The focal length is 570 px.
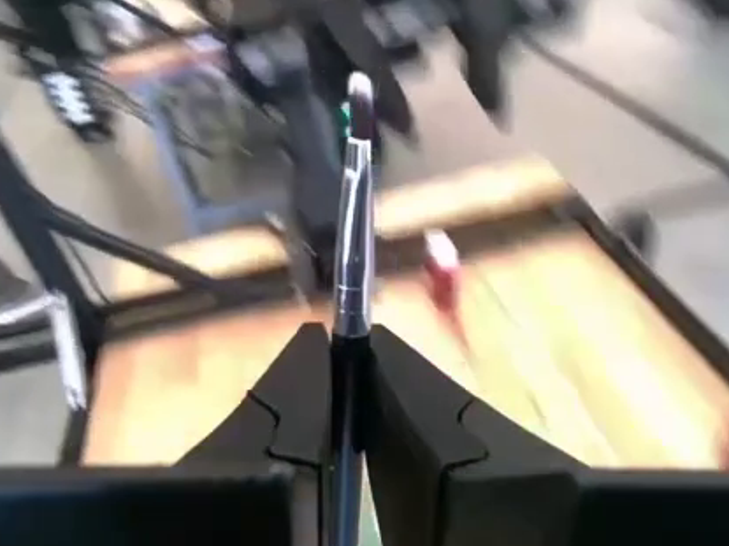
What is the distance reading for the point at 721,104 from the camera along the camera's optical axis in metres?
2.660

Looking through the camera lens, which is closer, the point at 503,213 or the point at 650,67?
the point at 503,213

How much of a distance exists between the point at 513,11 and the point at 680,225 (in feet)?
6.816

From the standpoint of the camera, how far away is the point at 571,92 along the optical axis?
2.954 metres

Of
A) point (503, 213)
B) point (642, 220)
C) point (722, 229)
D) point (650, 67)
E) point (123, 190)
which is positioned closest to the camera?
point (642, 220)

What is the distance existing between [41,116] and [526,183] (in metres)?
3.757

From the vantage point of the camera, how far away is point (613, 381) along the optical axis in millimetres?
658

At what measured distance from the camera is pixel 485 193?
0.942m

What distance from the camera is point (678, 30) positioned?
10.822 feet

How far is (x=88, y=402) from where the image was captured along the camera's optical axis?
71.3cm

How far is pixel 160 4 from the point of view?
76.28 inches

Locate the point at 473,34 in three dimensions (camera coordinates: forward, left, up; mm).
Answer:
(268, -50, 111)

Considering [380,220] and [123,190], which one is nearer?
[380,220]

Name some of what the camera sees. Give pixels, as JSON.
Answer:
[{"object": "brush", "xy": [350, 204]}]

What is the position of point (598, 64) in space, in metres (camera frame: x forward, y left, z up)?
(3.144, -1.223, 1.109)

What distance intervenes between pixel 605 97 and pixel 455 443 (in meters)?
3.132

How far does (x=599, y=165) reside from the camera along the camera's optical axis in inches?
95.56

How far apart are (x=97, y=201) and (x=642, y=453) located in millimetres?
2701
